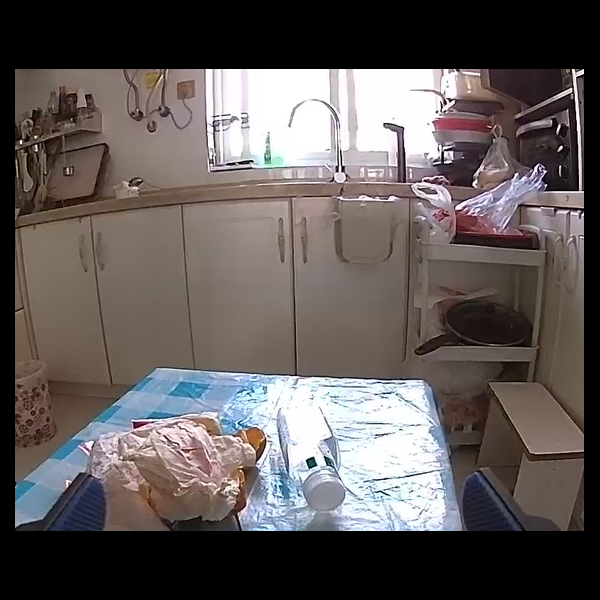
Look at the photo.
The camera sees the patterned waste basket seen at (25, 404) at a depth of 1.2 m.
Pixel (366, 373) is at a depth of 1.5 m.
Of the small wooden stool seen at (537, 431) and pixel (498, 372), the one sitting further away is pixel (498, 372).
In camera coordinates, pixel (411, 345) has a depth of 1.4 m.
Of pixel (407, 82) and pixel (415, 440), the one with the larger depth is pixel (407, 82).
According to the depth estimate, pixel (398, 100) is 1.8 m from the camera.
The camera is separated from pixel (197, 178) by 1.9 m.
